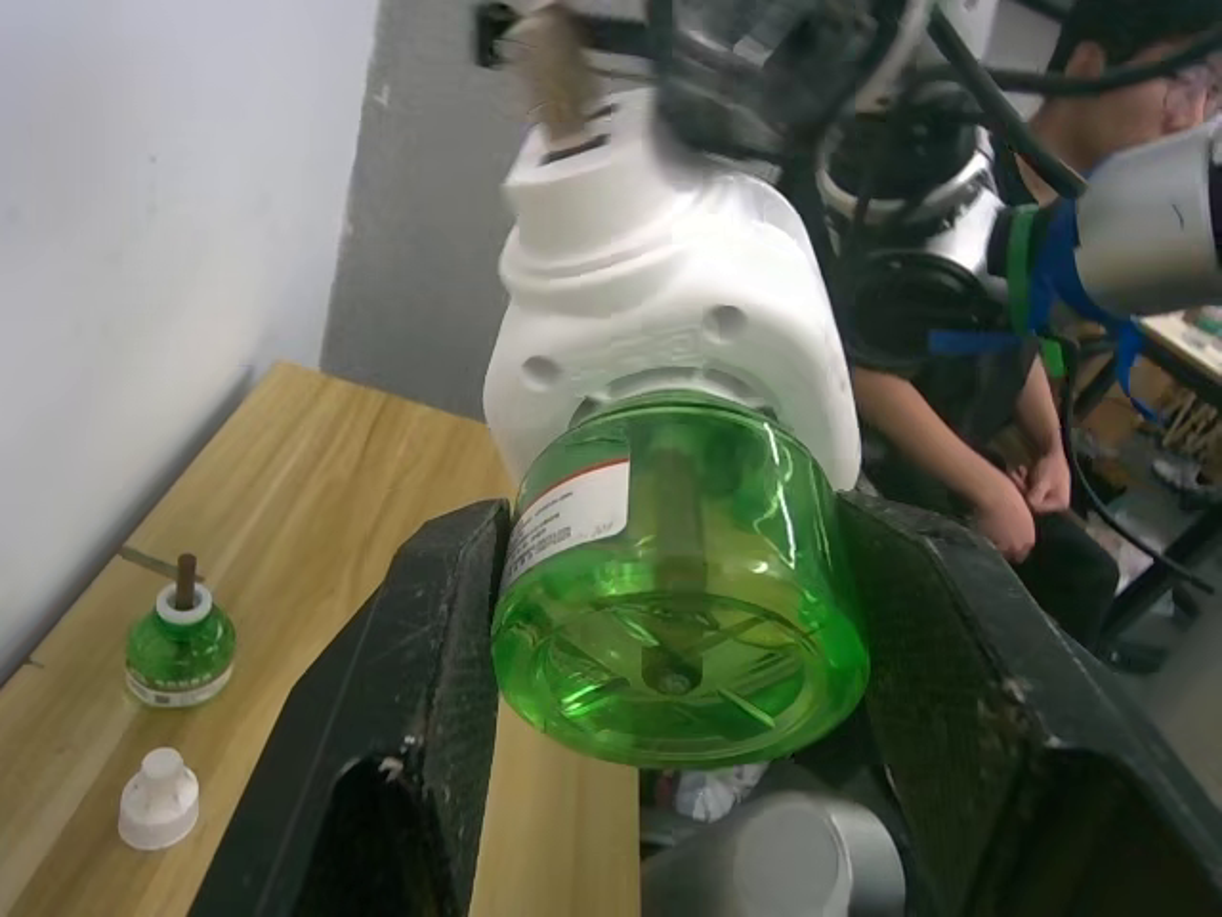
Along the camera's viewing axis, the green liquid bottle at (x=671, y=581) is 7.6 centimeters out.
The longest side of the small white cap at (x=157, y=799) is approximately 4.0 centimeters.
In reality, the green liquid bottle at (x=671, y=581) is 3.9 centimeters wide.
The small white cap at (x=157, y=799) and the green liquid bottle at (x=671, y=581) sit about 31.9 centimeters from each other.
